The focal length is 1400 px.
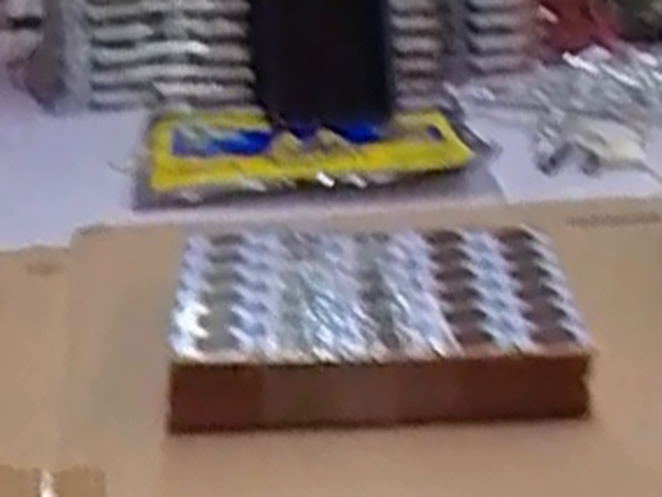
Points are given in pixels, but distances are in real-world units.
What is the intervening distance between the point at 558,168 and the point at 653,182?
5.5 centimetres

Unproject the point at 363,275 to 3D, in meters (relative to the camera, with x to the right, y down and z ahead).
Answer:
(0.013, 0.011, 0.553)

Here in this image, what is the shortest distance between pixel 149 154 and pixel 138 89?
120mm

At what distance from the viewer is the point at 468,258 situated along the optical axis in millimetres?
566

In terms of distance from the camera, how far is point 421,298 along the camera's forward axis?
53.3 centimetres

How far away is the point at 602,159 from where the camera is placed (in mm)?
762

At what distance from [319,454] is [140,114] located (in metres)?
0.388

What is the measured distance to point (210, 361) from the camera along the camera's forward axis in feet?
1.626

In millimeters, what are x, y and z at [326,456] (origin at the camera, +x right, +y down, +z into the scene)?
(-1, 73, 496)

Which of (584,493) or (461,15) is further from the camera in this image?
(461,15)

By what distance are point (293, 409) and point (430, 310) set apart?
0.219 ft

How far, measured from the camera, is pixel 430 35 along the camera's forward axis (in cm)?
89.9

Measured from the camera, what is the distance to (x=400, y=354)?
19.32 inches

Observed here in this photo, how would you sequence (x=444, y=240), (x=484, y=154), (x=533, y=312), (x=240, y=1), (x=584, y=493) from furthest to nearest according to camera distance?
(x=240, y=1) > (x=484, y=154) > (x=444, y=240) > (x=533, y=312) > (x=584, y=493)

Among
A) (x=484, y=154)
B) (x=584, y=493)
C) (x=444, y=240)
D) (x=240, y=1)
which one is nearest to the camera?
(x=584, y=493)

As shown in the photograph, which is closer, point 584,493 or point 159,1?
point 584,493

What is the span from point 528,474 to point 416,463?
4.0cm

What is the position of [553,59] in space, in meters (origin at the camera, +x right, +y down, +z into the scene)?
(0.139, -0.119, 0.865)

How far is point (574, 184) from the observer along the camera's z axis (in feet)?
2.481

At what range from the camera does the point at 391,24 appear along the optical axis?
2.736ft

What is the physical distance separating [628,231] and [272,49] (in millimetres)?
278

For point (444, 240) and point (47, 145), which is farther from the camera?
point (47, 145)

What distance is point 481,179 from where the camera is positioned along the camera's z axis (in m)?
0.748
